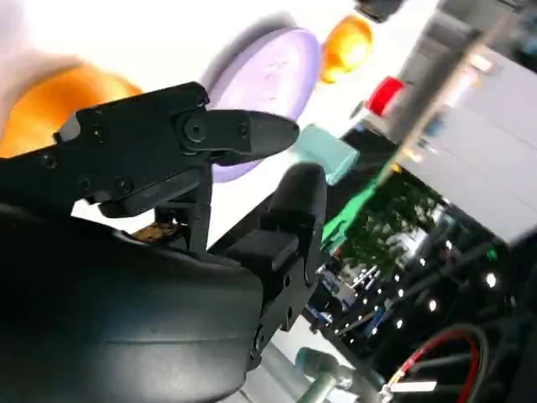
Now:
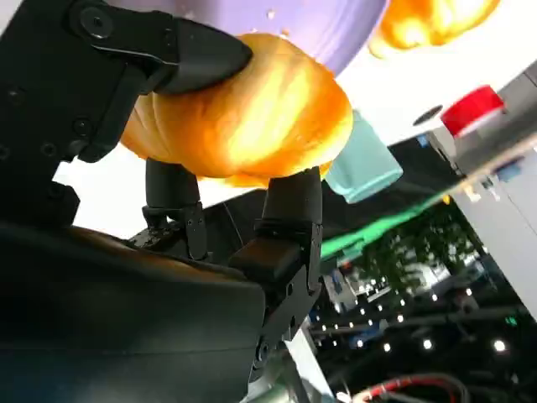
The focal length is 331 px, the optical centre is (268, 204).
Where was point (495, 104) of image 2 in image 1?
[397, 86]
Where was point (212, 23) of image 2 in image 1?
[238, 103]
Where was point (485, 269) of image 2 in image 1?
[453, 217]
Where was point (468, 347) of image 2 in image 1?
[467, 292]
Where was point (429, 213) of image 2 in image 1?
[387, 186]
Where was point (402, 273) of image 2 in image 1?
[385, 247]
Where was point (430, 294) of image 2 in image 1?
[417, 260]
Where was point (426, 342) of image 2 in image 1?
[431, 303]
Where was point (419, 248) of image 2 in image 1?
[392, 220]
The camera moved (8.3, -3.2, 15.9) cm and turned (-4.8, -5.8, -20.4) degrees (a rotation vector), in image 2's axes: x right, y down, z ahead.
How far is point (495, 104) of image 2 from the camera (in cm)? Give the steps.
Match in image 1: (397, 86)
Lens distortion: small
Without the rotation = (397, 86) rotated by (4.8, 5.8, 20.4) degrees = (483, 111)
Shift in x = 483 - 495 = -12 px
Pixels from centre = 483 - 268 = 215 px
Depth = (focal length · move right - pixels from centre · move ahead) / shift = (331 · 8.3 - 215 · 15.9) / (-12) = (2747.3 - 3418.5) / (-12) = -671.2 / (-12) = 55.9 cm
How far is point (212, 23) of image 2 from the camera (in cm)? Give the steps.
Match in image 1: (238, 103)
Lens distortion: small
Without the rotation = (238, 103) rotated by (4.8, 5.8, 20.4) degrees = (314, 74)
Shift in x = 314 - 212 = 102 px
Pixels from centre = 314 - 268 = 46 px
Depth = (focal length · move right - pixels from centre · move ahead) / shift = (331 · 8.3 - 46 · 15.9) / 102 = (2747.3 - 731.4) / 102 = 2015.9 / 102 = 19.8 cm
